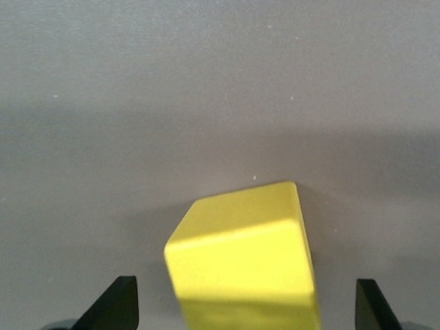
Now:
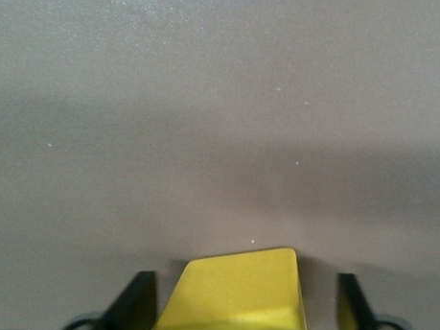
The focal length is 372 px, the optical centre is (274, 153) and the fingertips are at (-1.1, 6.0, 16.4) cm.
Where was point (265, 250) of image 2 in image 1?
[266, 185]
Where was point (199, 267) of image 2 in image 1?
[204, 204]
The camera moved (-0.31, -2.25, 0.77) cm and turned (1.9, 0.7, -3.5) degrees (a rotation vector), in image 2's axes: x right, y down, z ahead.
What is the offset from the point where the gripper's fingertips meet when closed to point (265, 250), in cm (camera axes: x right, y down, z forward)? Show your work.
In image 1: (266, 185)
Lens distortion: small
With the camera's turn undone = (266, 185) rotated by (-1.9, -0.7, 3.5) degrees = (259, 197)
Disparity in y = 197 - 250 = -53 px
Pixels from centre = 197 - 153 = 44 px
Depth = (focal length * move down - pixels from centre * move ahead) / disparity = (372 * (-2.25) - 44 * 0.77) / (-53) = (-837 - 33.88) / (-53) = -870.88 / (-53) = 16.4 cm
Right of the camera = (x - centre x) * depth / focal length = (265 - 274) * 16.4 / 372 = -0.4 cm
Down from the camera = (y - centre y) * depth / focal length = (250 - 153) * 16.4 / 372 = 4.3 cm
Offset = (right, down, depth) - fingertips = (-0.4, 4.3, 16.4) - (-1.1, 6.0, 16.4) = (0.7, -1.7, 0.0) cm
Between the fingers? maybe
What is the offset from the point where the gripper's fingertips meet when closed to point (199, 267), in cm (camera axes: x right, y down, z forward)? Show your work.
In image 1: (204, 204)
Lens distortion: small
With the camera's turn undone = (204, 204) rotated by (-1.9, -0.7, 3.5) degrees = (196, 212)
Disparity in y = 212 - 267 = -55 px
Pixels from centre = 212 - 153 = 59 px
Depth = (focal length * move down - pixels from centre * move ahead) / disparity = (372 * (-2.25) - 59 * 0.77) / (-55) = (-837 - 45.43) / (-55) = -882.43 / (-55) = 16.0 cm
Right of the camera = (x - centre x) * depth / focal length = (199 - 274) * 16.0 / 372 = -3.2 cm
Down from the camera = (y - centre y) * depth / focal length = (267 - 153) * 16.0 / 372 = 4.9 cm
Offset = (right, down, depth) - fingertips = (-3.2, 4.9, 16.0) - (-1.1, 6.0, 16.4) = (-2.1, -1.1, -0.4) cm
Between the fingers? maybe
